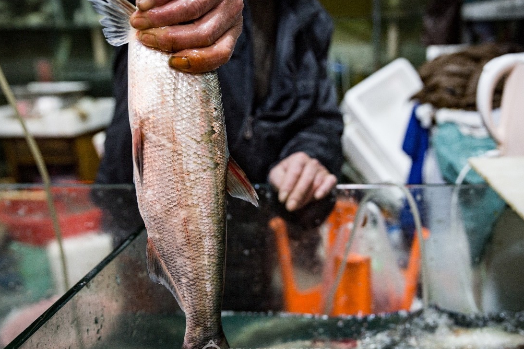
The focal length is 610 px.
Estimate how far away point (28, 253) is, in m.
1.200
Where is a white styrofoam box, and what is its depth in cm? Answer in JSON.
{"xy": [49, 121], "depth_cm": 217.9}
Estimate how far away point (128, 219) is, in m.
1.070
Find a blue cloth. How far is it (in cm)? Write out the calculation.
Position in the image: (416, 146)
Endpoints: (415, 104), (416, 183)
Span in pixels = sqrt((416 - 415)^2 + (183 - 104)^2) = 79 px
Real span ≈ 21.6 cm
Depth = focal length * real span / span in pixels = 610 * 21.6 / 79 = 166.8 cm
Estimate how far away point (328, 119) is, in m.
1.256
